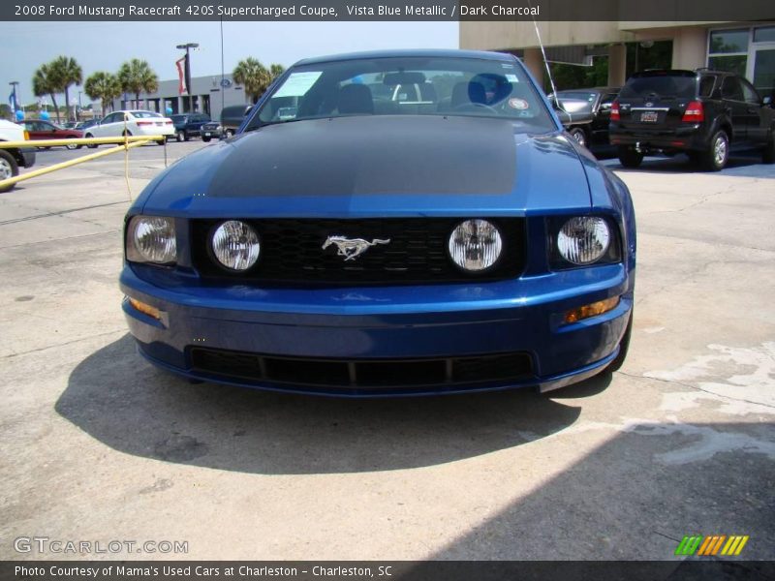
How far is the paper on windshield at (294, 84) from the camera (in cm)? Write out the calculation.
Edges: (272, 96), (322, 71)
Physical size ≈ 30.4 cm
Size in the image = √((322 − 272)² + (96 − 71)²) = 56 px
Focal length ≈ 710 px
Distance = focal length × physical size / size in the image = 710 × 30.4 / 56 = 385.4 cm
